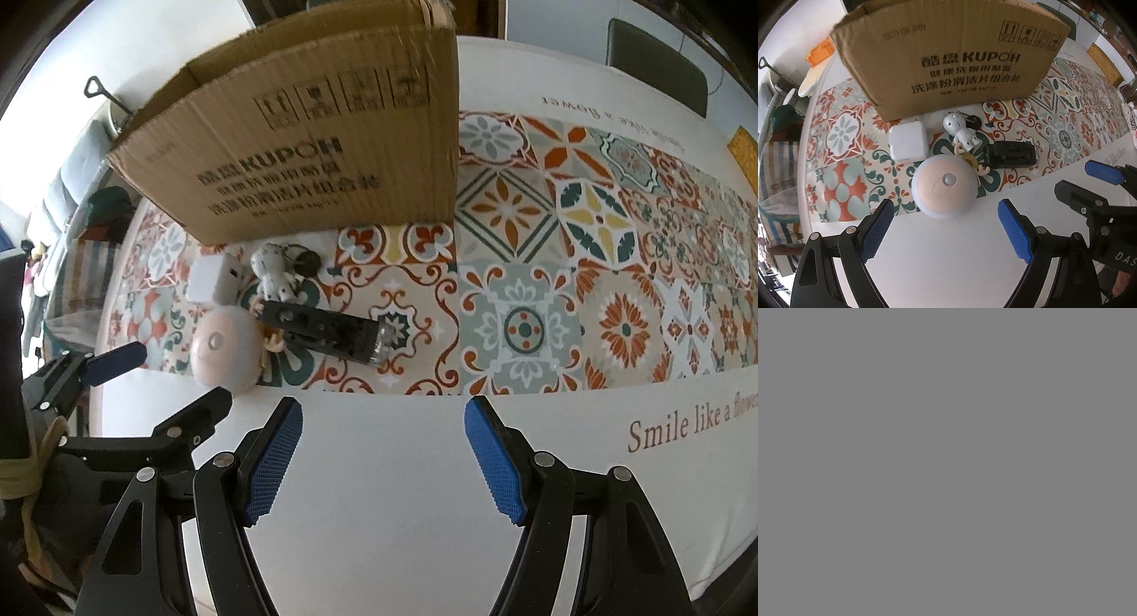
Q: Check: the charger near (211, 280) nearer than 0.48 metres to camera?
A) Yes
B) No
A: A
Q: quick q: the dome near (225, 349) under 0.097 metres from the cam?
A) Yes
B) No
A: B
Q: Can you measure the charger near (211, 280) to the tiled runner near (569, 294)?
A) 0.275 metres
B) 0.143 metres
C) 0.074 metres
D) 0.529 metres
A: A
